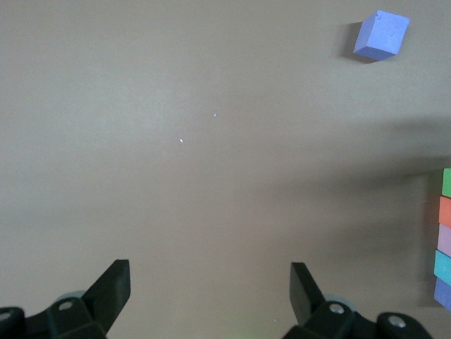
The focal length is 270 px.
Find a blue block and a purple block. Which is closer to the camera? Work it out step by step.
Blue block: at (382, 31), depth: about 48.5 cm
Purple block: at (440, 287), depth: about 62.2 cm
Comparison: 48.5 < 62.2
Closer: blue block
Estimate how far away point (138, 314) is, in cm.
66.2
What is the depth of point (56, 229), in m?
0.625
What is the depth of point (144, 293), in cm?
65.1
